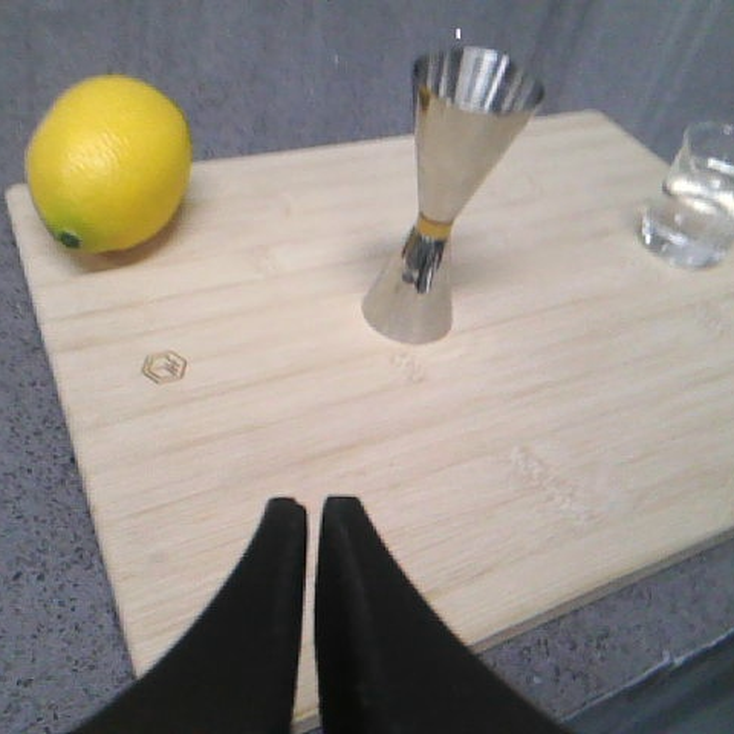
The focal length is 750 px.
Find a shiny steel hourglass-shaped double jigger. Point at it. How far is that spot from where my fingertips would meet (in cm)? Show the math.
Where the fingertips would meet: at (313, 550), depth ≈ 11.6 cm
Shiny steel hourglass-shaped double jigger: at (459, 146), depth ≈ 25.7 cm
Forward = object depth - fingertip depth = 25.7 - 11.6 = 14.1 cm
Right of the fingertips ≈ 4.9 cm
Down from the fingertips ≈ -9.8 cm
Distance = √(forward² + right² + down²) = √(14.1² + 4.9² + (-9.8)²) = 17.9 cm
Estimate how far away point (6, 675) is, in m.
0.229
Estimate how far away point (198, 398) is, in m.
0.289
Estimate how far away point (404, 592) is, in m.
0.087
